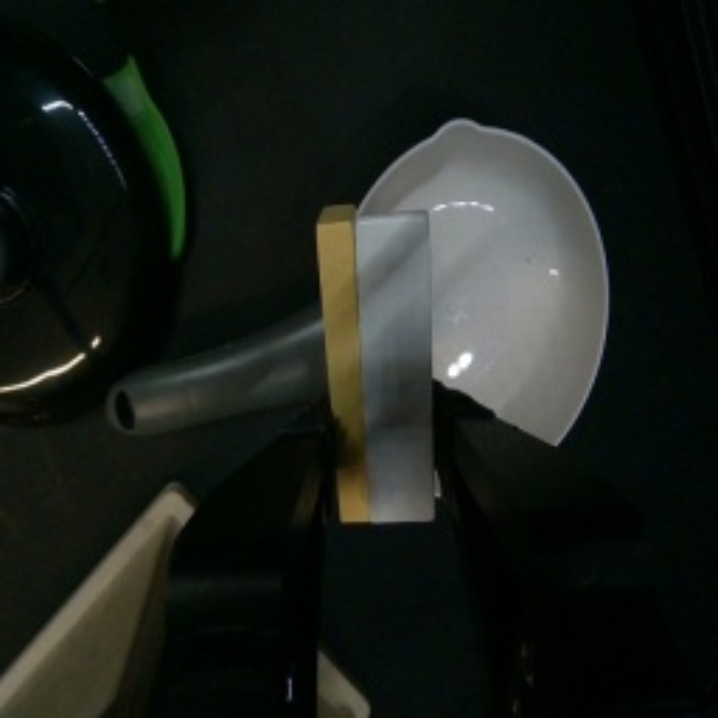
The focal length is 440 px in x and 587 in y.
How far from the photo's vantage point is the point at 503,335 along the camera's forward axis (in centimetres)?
21.1

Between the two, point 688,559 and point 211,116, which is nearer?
point 211,116

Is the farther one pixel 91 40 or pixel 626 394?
pixel 626 394

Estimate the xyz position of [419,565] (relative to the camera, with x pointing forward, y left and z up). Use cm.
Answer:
(23.8, -3.3, -8.3)

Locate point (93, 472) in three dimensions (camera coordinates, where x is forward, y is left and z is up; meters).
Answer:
(0.200, 0.121, -0.039)

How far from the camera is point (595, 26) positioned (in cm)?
20.3

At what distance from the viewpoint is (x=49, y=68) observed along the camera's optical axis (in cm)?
15.9

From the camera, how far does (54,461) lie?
0.197 metres

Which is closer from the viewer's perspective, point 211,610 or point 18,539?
point 211,610

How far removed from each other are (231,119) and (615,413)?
8.84 inches

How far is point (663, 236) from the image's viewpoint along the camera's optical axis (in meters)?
0.226

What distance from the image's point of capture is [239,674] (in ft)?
0.218

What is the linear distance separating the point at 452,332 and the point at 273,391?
86 mm

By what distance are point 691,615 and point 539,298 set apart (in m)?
0.193

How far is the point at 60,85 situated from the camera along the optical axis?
160 mm

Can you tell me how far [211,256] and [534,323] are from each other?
0.150 meters

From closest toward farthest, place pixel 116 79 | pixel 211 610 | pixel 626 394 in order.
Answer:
pixel 211 610 → pixel 116 79 → pixel 626 394

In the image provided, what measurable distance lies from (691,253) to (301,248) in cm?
20.4

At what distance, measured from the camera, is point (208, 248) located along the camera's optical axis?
0.633 ft

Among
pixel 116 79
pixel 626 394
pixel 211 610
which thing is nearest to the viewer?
pixel 211 610

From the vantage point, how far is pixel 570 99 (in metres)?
0.206

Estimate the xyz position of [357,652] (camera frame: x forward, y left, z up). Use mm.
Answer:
(241, 0, -120)

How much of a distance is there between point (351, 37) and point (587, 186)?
0.410ft
